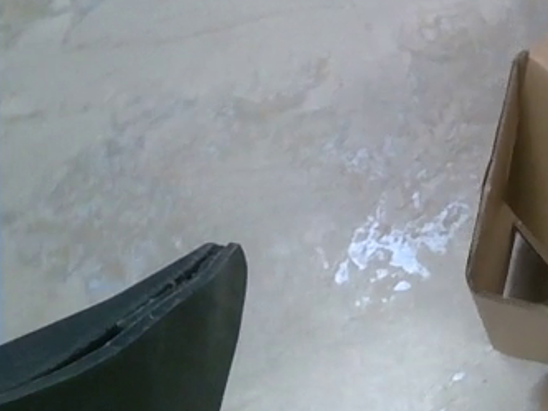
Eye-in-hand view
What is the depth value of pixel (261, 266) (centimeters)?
It's about 39.2 centimeters away.
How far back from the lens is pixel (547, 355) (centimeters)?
Looks like 30.7 centimeters.
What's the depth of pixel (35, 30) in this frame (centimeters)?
Close to 48.9 centimeters.
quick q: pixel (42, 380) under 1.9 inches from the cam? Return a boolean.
false
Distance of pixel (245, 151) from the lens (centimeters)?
It's about 41.5 centimeters away.
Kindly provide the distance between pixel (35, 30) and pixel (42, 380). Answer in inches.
Around 17.4 inches.
